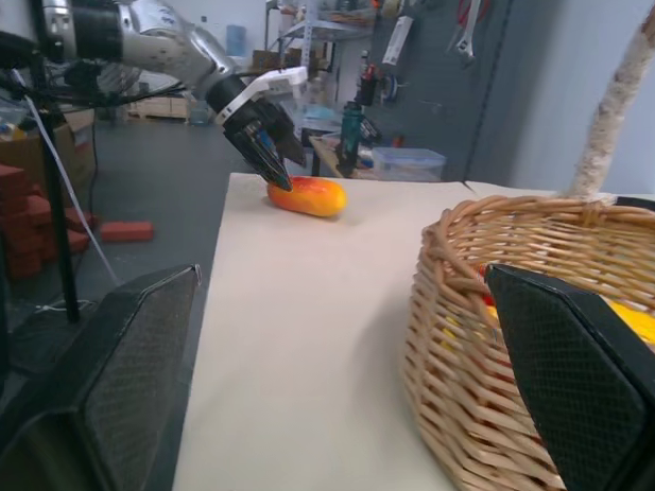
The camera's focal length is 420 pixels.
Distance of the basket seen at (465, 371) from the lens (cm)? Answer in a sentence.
The distance from the camera to the basket seen at (465, 371) is 18.1 centimeters.

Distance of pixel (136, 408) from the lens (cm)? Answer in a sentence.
The distance from the camera to pixel (136, 408) is 6.5 centimeters.

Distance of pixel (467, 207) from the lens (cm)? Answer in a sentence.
The distance from the camera to pixel (467, 207) is 26.9 centimeters.

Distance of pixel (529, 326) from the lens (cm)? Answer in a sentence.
The distance from the camera to pixel (529, 326) is 8.5 centimeters.

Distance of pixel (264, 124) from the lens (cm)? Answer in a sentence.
The distance from the camera to pixel (264, 124) is 45.7 centimeters.

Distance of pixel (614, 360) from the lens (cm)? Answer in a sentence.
The distance from the camera to pixel (614, 360) is 6.3 centimeters.

